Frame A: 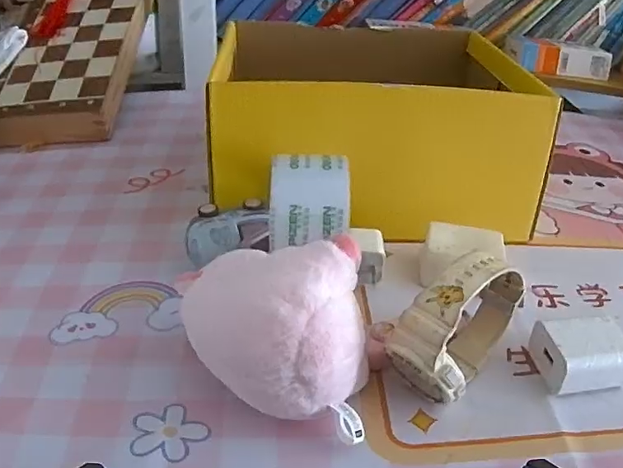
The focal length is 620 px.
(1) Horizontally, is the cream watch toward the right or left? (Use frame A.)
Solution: right
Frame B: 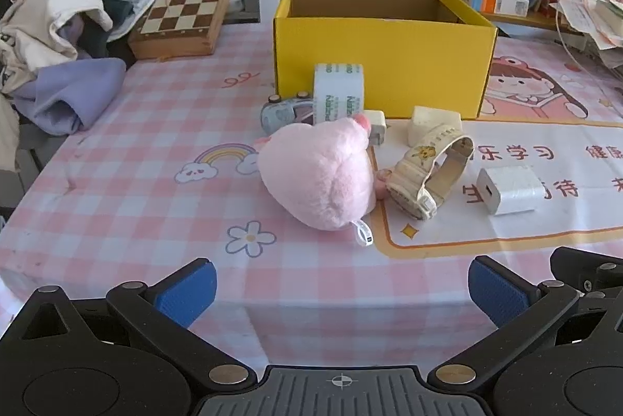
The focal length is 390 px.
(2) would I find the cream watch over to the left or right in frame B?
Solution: right
